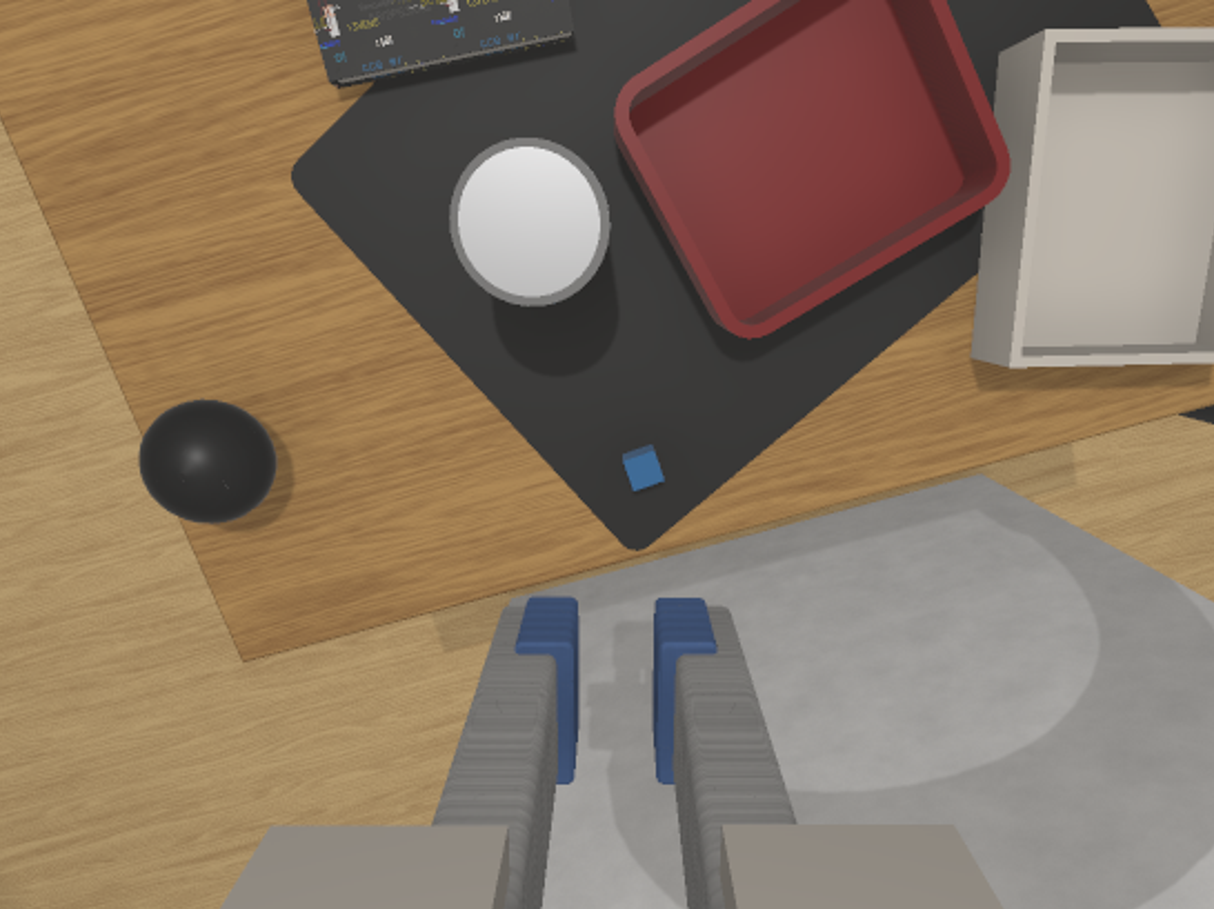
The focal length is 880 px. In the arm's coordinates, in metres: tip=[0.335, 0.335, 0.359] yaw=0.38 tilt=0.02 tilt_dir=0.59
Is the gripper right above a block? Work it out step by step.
Block: pixel (643, 467)
Spot straight below the gripper: (602, 368)
Error right in the image ≈ 0.023 m
Error up in the image ≈ -0.053 m
Image right, in the arm's axes = (cos(yaw), sin(yaw)) = (cos(0.38), sin(0.38)) = (0.929, 0.371)
Image up, in the arm's axes = (-sin(yaw), cos(yaw)) = (-0.371, 0.929)
Move = error right × image right + error up × image up = 0.023 × (0.929, 0.371) + (-0.053) × (-0.371, 0.929) = (0.041, -0.041) m
New position = tip + move = (0.335, 0.335) + (0.041, -0.041) = (0.376, 0.294) m
Length of the move = √(0.041² + (-0.041)²) = 0.058 m
Lined up (within 0.02 m)? 0.058 ≥ 0.02, so no
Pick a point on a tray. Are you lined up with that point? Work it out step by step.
Tray: pixel (808, 147)
Spot straight below the gripper: (602, 368)
Error right in the image ≈ 0.109 m
Error up in the image ≈ 0.117 m
Image right, in the arm's axes = (cos(yaw), sin(yaw)) = (cos(0.38), sin(0.38)) = (0.929, 0.371)
Image up, in the arm's axes = (-sin(yaw), cos(yaw)) = (-0.371, 0.929)
Move = error right × image right + error up × image up = 0.109 × (0.929, 0.371) + 0.117 × (-0.371, 0.929) = (0.058, 0.149) m
New position = tip + move = (0.335, 0.335) + (0.058, 0.149) = (0.393, 0.484) m
Length of the move = √(0.058² + 0.149²) = 0.160 m
Lined up (within 0.02 m)? 0.160 ≥ 0.02, so no
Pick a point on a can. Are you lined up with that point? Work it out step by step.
Can: pixel (530, 221)
Spot straight below the gripper: (602, 368)
Error right in the image ≈ -0.031 m
Error up in the image ≈ 0.074 m
Image right, in the arm's axes = (cos(yaw), sin(yaw)) = (cos(0.38), sin(0.38)) = (0.929, 0.371)
Image up, in the arm's axes = (-sin(yaw), cos(yaw)) = (-0.371, 0.929)
Move = error right × image right + error up × image up = -0.031 × (0.929, 0.371) + 0.074 × (-0.371, 0.929) = (-0.056, 0.057) m
New position = tip + move = (0.335, 0.335) + (-0.056, 0.057) = (0.279, 0.392) m
Length of the move = √((-0.056)² + 0.057²) = 0.080 m
Lined up (within 0.02 m)? 0.080 ≥ 0.02, so no
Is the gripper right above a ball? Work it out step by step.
Ball: pixel (207, 461)
Spot straight below the gripper: (602, 368)
Error right in the image ≈ -0.199 m
Error up in the image ≈ -0.041 m
Image right, in the arm's axes = (cos(yaw), sin(yaw)) = (cos(0.38), sin(0.38)) = (0.929, 0.371)
Image up, in the arm's axes = (-sin(yaw), cos(yaw)) = (-0.371, 0.929)
Move = error right × image right + error up × image up = -0.199 × (0.929, 0.371) + (-0.041) × (-0.371, 0.929) = (-0.170, -0.112) m
New position = tip + move = (0.335, 0.335) + (-0.170, -0.112) = (0.165, 0.223) m
Length of the move = √((-0.170)² + (-0.112)²) = 0.204 m
Lined up (within 0.02 m)? 0.204 ≥ 0.02, so no
